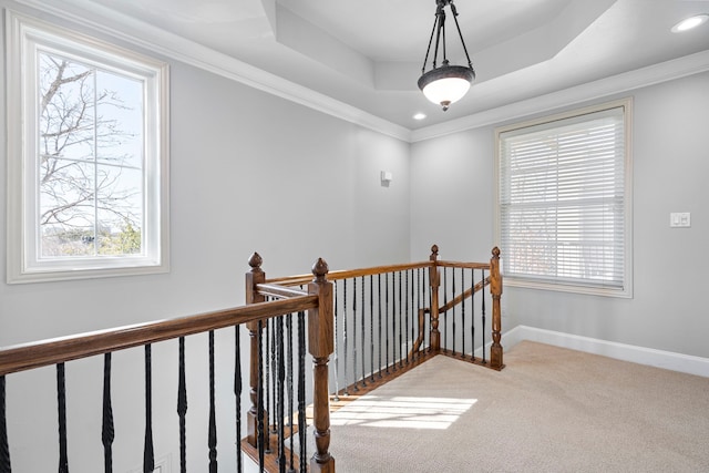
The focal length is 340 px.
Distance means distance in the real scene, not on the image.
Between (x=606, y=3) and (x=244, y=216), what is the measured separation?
3.02 metres

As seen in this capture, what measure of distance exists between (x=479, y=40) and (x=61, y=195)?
3454 millimetres

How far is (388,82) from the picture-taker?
134 inches

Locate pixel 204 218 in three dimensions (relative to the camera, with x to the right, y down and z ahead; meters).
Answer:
(-1.19, -0.14, 2.68)

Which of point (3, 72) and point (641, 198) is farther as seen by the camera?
point (641, 198)

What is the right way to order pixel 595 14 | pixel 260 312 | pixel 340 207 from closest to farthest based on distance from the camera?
1. pixel 260 312
2. pixel 595 14
3. pixel 340 207

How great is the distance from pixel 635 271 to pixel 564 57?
1.99 meters

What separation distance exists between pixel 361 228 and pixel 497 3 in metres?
2.47

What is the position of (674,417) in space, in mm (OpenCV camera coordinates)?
(2029, 1146, 2143)

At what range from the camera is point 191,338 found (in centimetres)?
258

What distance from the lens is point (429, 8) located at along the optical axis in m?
2.60

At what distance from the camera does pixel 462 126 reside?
165 inches

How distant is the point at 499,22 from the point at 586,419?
300cm

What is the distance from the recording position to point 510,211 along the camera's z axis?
12.6 feet

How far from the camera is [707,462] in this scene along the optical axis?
1738 mm

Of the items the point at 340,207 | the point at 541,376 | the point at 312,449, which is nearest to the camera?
the point at 312,449

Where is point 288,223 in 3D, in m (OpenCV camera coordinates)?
(-0.64, -0.13, 3.28)

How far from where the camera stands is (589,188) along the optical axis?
10.8 feet

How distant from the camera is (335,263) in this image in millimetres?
3725

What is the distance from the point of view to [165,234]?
246cm

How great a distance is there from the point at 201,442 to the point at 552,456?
8.01ft

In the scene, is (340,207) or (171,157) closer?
(171,157)

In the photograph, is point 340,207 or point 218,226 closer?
point 218,226
